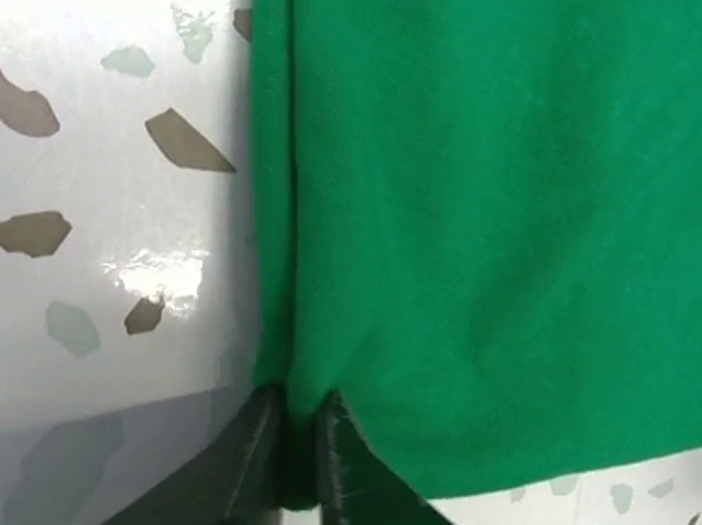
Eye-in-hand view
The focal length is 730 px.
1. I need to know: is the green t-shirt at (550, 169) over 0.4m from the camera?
no
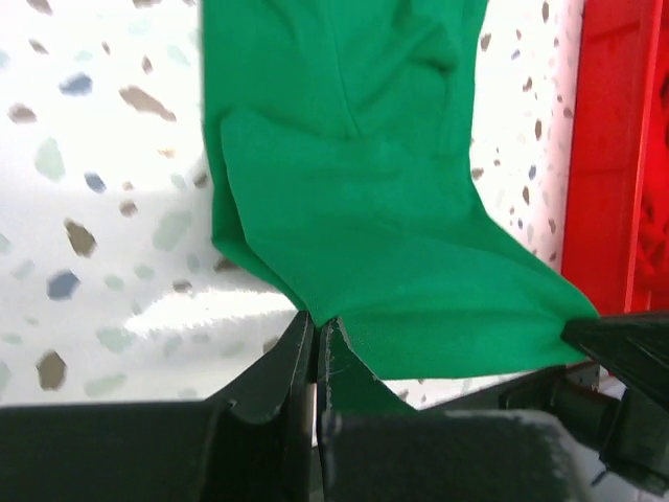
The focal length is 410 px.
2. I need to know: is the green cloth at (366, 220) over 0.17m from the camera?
yes
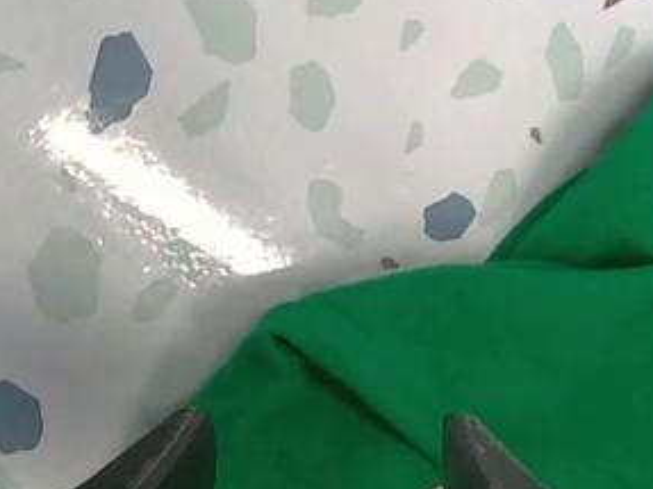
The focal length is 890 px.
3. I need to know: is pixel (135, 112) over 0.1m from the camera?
yes
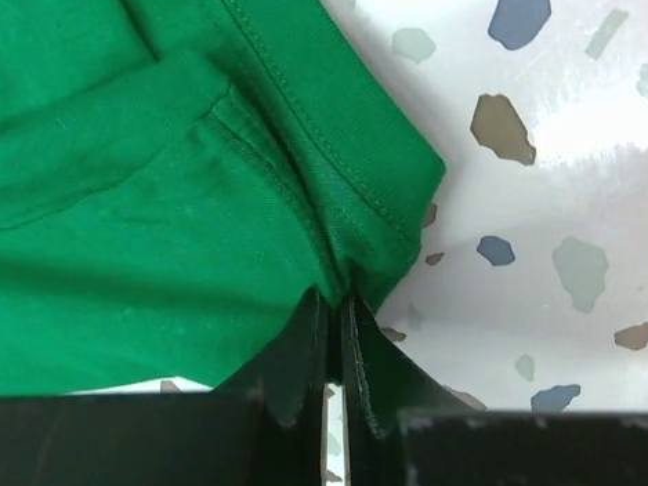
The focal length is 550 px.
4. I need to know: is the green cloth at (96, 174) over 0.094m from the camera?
yes
